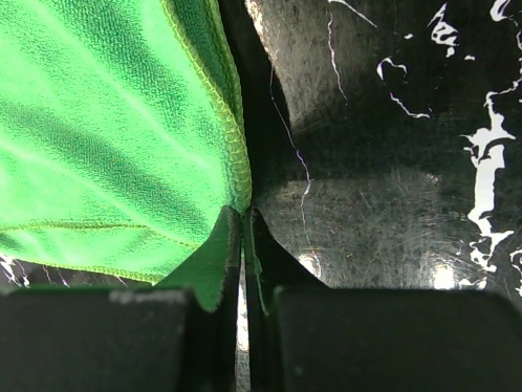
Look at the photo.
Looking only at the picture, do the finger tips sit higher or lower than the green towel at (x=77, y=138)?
lower
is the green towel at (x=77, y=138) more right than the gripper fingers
no
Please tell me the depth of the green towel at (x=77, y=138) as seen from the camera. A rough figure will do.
18 cm
